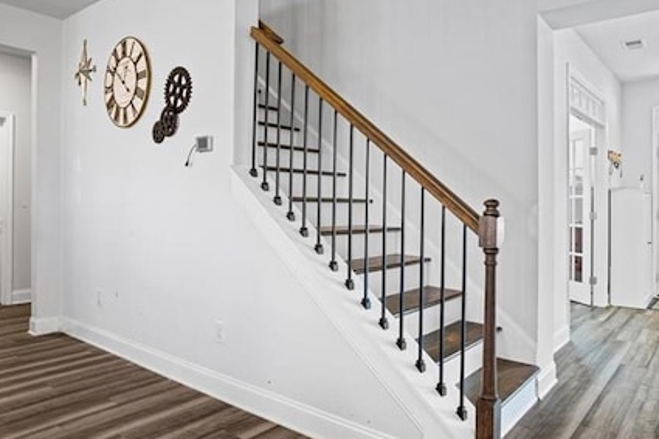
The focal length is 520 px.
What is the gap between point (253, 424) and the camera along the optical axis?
2.78m

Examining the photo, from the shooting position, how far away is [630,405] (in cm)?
284

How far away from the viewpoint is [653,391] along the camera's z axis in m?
3.02

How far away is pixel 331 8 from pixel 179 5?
1.15m

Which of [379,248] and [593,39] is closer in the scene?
[379,248]

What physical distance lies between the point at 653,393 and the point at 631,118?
4.03m

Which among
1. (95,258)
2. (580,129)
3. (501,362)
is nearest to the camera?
(501,362)

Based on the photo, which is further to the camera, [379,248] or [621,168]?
[621,168]

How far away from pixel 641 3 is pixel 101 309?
4221 millimetres

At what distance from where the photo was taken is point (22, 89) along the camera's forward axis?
6.06 metres

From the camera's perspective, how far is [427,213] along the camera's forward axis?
3480 millimetres

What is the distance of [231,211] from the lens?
9.91 ft

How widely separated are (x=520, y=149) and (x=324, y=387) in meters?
1.74

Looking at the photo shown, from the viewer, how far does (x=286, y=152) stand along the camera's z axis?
3705mm

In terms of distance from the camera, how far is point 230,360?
3086 mm

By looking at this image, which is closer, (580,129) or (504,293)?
(504,293)

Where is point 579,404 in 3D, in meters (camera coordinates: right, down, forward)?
(1.43, 1.05, 2.88)

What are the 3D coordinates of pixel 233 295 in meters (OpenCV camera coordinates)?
(-0.53, 0.43, 3.03)

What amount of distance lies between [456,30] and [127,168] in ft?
8.34

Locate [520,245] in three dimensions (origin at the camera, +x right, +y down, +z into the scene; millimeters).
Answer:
(1154, 158, 3030)

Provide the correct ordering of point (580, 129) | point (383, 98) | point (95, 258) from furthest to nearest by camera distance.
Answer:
1. point (580, 129)
2. point (95, 258)
3. point (383, 98)

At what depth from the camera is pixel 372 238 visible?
11.2 ft

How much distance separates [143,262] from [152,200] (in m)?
0.45
